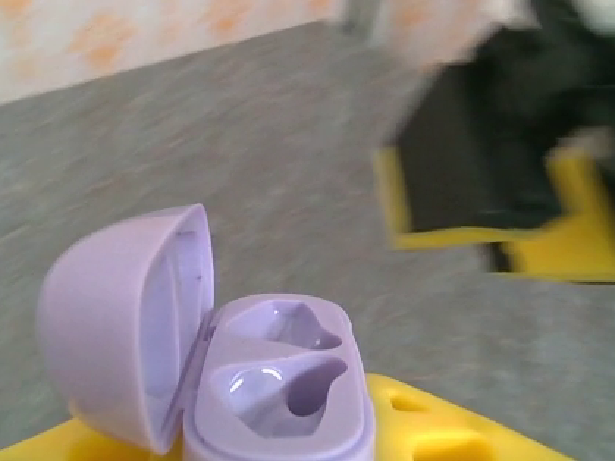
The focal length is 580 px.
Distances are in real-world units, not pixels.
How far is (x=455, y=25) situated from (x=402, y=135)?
50.5 centimetres

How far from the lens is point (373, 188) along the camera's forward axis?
1.524ft

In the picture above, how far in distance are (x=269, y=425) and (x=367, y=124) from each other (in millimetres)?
487

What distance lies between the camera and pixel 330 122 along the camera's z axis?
20.70 inches

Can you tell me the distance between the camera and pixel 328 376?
71 millimetres

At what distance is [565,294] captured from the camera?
1.364 feet

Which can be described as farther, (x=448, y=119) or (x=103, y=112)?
(x=103, y=112)

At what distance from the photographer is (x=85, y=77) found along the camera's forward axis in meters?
0.50

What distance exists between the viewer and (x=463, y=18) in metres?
0.64

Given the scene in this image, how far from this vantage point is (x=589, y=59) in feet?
0.51

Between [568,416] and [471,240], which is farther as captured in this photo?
[568,416]

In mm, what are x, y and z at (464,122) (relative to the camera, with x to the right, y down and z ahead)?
(48, -33, 178)

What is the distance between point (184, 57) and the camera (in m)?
0.56

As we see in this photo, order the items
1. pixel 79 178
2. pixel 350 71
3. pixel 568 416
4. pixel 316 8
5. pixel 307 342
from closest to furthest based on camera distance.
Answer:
pixel 307 342, pixel 568 416, pixel 79 178, pixel 350 71, pixel 316 8

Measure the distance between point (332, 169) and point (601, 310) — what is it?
21.8 centimetres

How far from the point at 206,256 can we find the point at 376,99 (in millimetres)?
506

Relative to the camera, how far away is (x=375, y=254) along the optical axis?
1.346 feet

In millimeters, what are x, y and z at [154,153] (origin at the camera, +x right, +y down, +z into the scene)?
(-121, -61, 448)

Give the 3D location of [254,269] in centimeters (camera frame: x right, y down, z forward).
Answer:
(-3.5, 2.5, 37.9)

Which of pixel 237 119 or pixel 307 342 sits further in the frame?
pixel 237 119

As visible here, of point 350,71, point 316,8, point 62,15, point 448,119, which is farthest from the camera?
point 316,8

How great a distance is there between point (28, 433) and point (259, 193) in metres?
0.23

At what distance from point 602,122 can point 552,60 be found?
23mm
